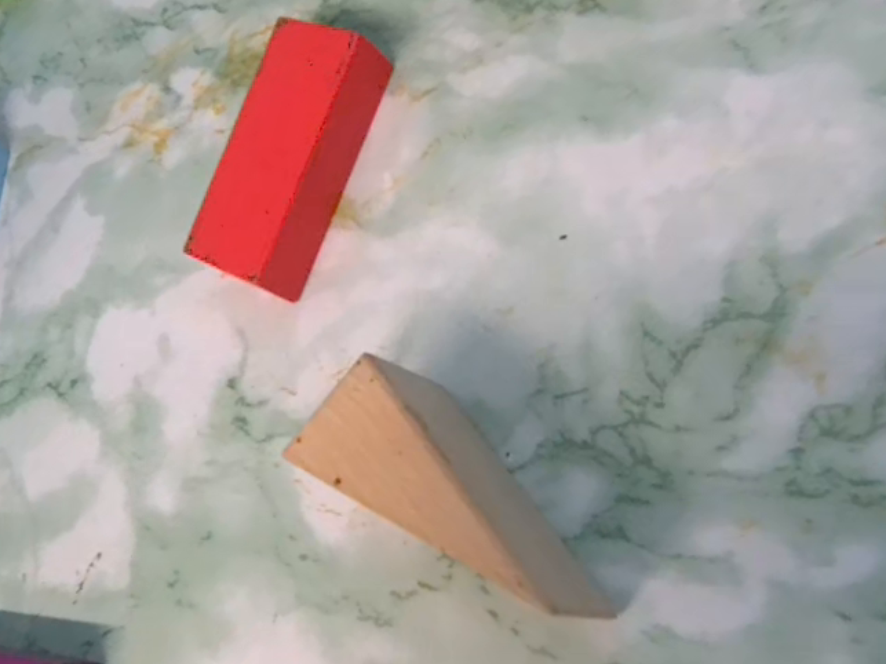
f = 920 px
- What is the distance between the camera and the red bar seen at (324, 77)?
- 21.5 centimetres
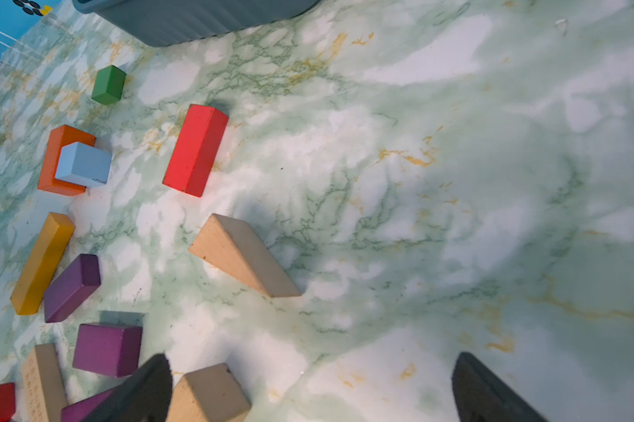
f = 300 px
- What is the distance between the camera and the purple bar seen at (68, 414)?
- 19.7 centimetres
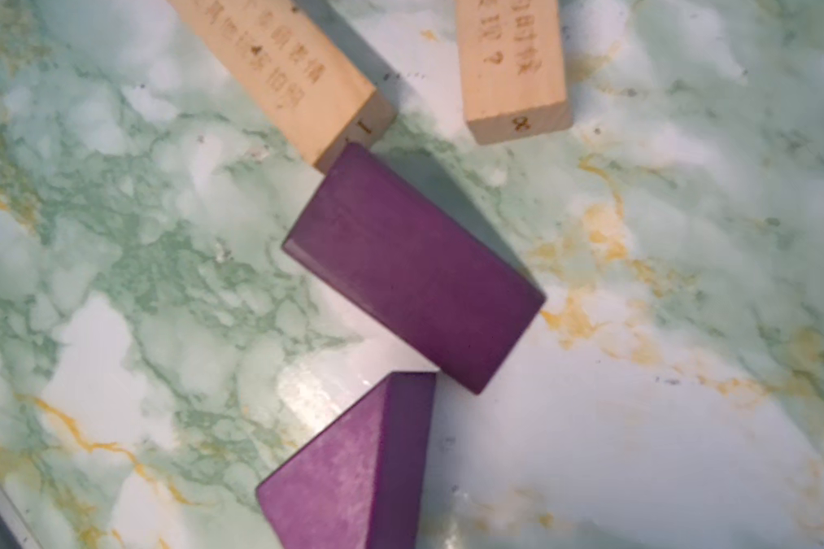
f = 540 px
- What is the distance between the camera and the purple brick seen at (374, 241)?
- 13.0 centimetres
